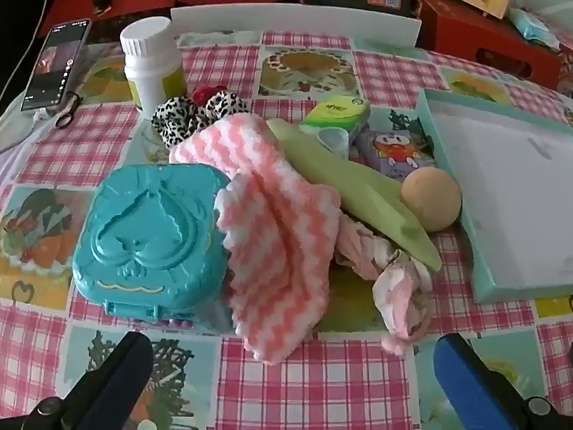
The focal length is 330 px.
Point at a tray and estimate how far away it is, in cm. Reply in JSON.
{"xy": [546, 216], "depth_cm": 26.7}
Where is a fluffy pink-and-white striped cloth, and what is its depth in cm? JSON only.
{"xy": [279, 221], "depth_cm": 19.7}
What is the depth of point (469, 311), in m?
0.221
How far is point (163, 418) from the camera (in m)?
0.175
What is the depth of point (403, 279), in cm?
18.7
